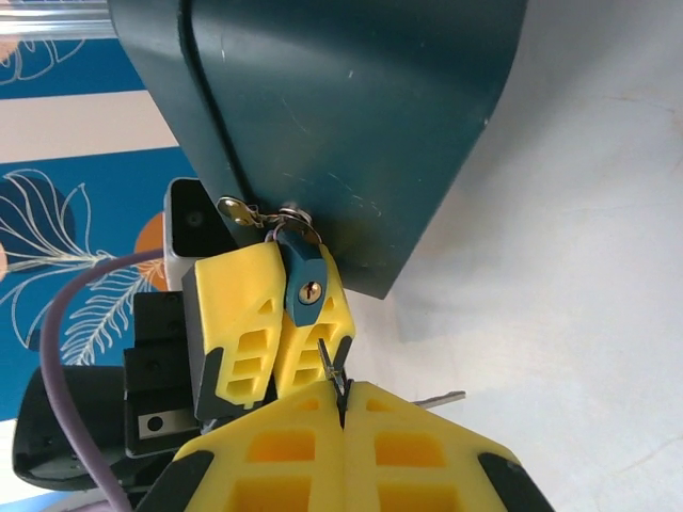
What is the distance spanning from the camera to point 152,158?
2.396 ft

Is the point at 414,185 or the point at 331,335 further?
the point at 331,335

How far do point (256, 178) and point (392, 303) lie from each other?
0.954 ft

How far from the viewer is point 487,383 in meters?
0.24

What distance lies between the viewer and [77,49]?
0.72 meters

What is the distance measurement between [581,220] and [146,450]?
19.2cm

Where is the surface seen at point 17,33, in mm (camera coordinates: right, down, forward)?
(-540, -372, 699)

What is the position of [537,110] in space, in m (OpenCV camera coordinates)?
(0.082, -0.059, 0.171)

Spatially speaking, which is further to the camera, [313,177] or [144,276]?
[144,276]

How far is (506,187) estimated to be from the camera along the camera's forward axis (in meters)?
0.20

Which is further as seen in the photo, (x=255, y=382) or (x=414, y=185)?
(x=255, y=382)

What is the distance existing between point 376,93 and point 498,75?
2.1 centimetres

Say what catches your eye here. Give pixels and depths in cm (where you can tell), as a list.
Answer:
- key [337, 376]
- box [352, 107]: 8.0 cm
- keyhole [310, 290]: 13.4 cm

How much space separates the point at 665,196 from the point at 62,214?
80.3cm

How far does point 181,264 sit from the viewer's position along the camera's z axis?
0.21 meters

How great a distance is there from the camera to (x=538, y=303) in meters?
0.19

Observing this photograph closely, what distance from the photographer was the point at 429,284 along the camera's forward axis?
303mm

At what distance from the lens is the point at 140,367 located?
0.17 meters
